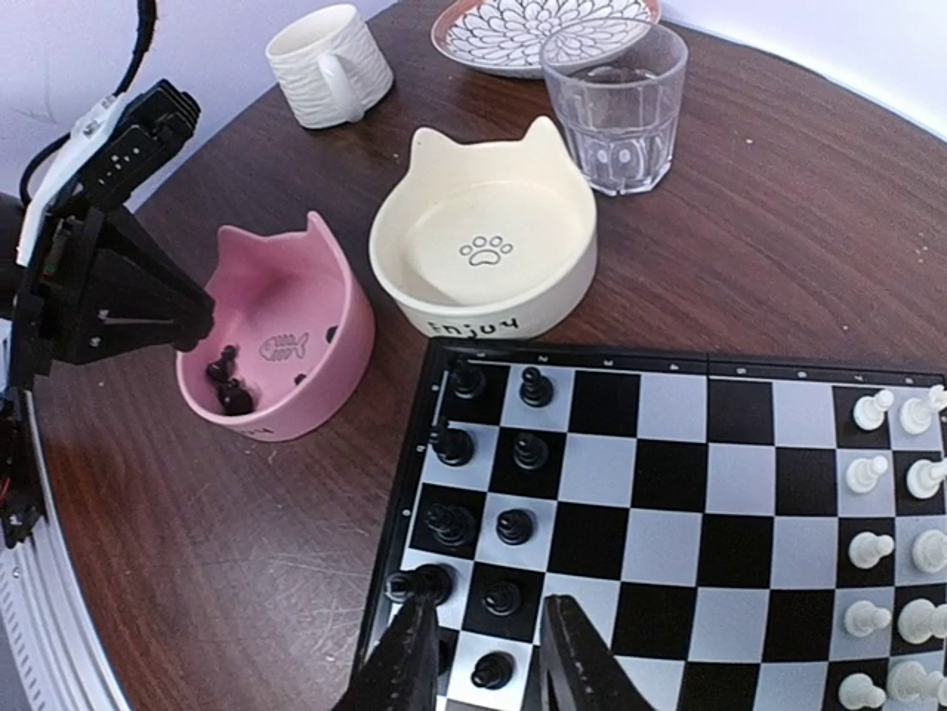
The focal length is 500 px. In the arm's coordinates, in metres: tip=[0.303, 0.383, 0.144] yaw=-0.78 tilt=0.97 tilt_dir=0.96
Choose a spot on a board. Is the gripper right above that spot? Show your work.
Board: pixel (691, 504)
Where the gripper would land: (562, 618)
Error right in the picture ≈ 0.060 m
Error up in the picture ≈ 0.043 m
Picture right, in the arm's axes = (cos(yaw), sin(yaw)) = (cos(-0.78), sin(-0.78)) = (0.711, -0.703)
Picture up, in the arm's axes = (-sin(yaw), cos(yaw)) = (0.703, 0.711)
Move = error right × picture right + error up × picture up = 0.060 × (0.711, -0.703) + 0.043 × (0.703, 0.711) = (0.073, -0.012) m
Goal = tip + move = (0.303, 0.383) + (0.073, -0.012) = (0.376, 0.371) m
Distance to move = √(0.073² + (-0.012)²) = 0.074 m
Lined up (within 0.02 m)? 0.074 ≥ 0.02, so no
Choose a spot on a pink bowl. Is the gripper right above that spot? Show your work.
Pink bowl: pixel (293, 311)
Where the gripper would land: (562, 618)
Error right in the picture ≈ -0.153 m
Error up in the picture ≈ 0.180 m
Picture right, in the arm's axes = (cos(yaw), sin(yaw)) = (cos(-0.78), sin(-0.78)) = (0.711, -0.703)
Picture up, in the arm's axes = (-sin(yaw), cos(yaw)) = (0.703, 0.711)
Move = error right × picture right + error up × picture up = -0.153 × (0.711, -0.703) + 0.180 × (0.703, 0.711) = (0.018, 0.236) m
Goal = tip + move = (0.303, 0.383) + (0.018, 0.236) = (0.321, 0.619) m
Distance to move = √(0.018² + 0.236²) = 0.237 m
Lined up (within 0.02 m)? 0.237 ≥ 0.02, so no
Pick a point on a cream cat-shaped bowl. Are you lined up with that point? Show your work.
Cream cat-shaped bowl: pixel (481, 245)
Where the gripper would land: (562, 618)
Error right in the picture ≈ -0.029 m
Error up in the picture ≈ 0.205 m
Picture right, in the arm's axes = (cos(yaw), sin(yaw)) = (cos(-0.78), sin(-0.78)) = (0.711, -0.703)
Picture up, in the arm's axes = (-sin(yaw), cos(yaw)) = (0.703, 0.711)
Move = error right × picture right + error up × picture up = -0.029 × (0.711, -0.703) + 0.205 × (0.703, 0.711) = (0.123, 0.166) m
Goal = tip + move = (0.303, 0.383) + (0.123, 0.166) = (0.426, 0.549) m
Distance to move = √(0.123² + 0.166²) = 0.207 m
Lined up (within 0.02 m)? 0.207 ≥ 0.02, so no
